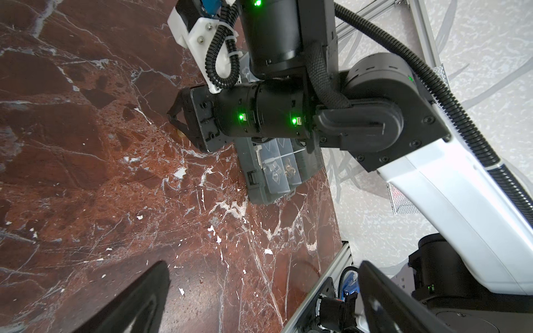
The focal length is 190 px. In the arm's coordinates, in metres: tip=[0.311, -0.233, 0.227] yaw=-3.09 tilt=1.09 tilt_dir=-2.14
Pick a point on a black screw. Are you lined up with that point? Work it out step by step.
Black screw: at (428, 119)
Spot straight below the gripper: (131, 254)
Gap right in the image ≈ 0.076 m
Gap up in the image ≈ 0.085 m
Image right, in the arm's axes = (cos(yaw), sin(yaw)) = (cos(-3.09), sin(-3.09)) = (-0.999, -0.052)
Image up, in the arm's axes = (-sin(yaw), cos(yaw)) = (0.052, -0.999)
Move = gap right × image right + gap up × image up = 0.076 × (-0.999, -0.052) + 0.085 × (0.052, -0.999) = (-0.072, -0.089) m
Target = tip + move = (0.311, -0.233) + (-0.072, -0.089) = (0.239, -0.322) m
Distance to move = √((-0.072)² + (-0.089)²) = 0.114 m
Lined up (within 0.02 m)? 0.114 ≥ 0.02, so no
